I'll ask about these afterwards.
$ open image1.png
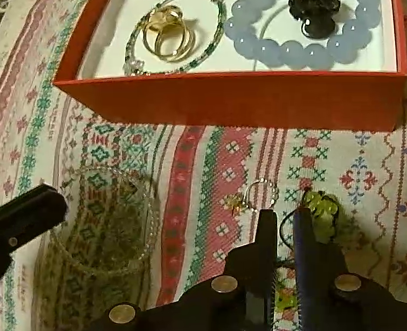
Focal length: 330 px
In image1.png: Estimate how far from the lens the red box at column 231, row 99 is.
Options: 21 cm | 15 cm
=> 15 cm
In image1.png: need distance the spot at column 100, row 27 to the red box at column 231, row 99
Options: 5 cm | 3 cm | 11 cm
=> 11 cm
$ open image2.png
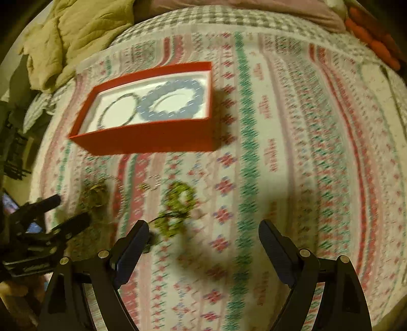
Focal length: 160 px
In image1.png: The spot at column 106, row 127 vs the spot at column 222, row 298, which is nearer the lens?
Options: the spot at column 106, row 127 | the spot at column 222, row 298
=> the spot at column 222, row 298
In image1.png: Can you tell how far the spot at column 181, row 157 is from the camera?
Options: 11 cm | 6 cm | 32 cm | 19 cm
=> 19 cm
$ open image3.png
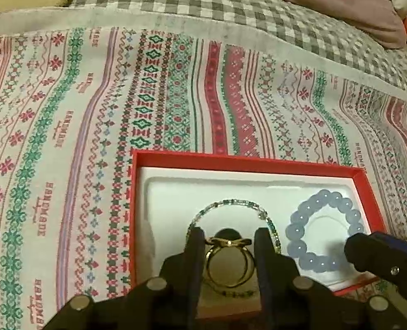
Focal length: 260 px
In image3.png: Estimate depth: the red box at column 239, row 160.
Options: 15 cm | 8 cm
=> 15 cm
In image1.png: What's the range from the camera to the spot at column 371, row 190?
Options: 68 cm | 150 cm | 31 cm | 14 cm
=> 14 cm
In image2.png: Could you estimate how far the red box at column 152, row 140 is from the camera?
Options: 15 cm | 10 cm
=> 15 cm
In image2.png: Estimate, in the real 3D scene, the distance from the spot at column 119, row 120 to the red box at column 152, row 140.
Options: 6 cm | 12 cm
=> 6 cm
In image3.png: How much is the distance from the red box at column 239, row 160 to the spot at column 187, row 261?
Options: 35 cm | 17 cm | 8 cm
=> 8 cm
